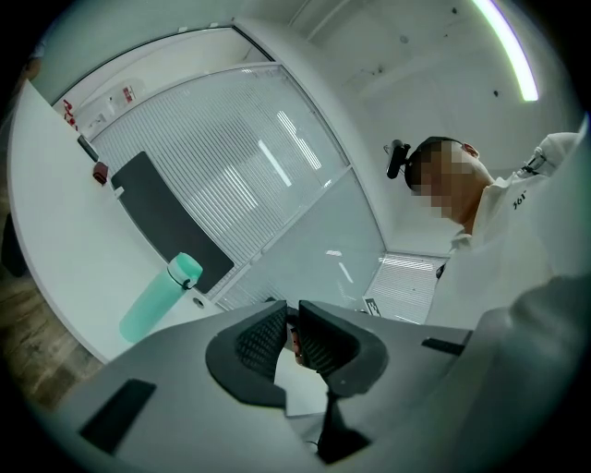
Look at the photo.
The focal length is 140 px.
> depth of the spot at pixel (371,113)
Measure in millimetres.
1435
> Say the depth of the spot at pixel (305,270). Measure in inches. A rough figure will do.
41
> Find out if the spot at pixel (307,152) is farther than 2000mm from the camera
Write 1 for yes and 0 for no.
0
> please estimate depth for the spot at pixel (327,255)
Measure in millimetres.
1150
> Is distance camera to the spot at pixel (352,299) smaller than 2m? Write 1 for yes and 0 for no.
1
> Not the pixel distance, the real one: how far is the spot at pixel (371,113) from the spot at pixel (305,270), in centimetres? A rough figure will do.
223
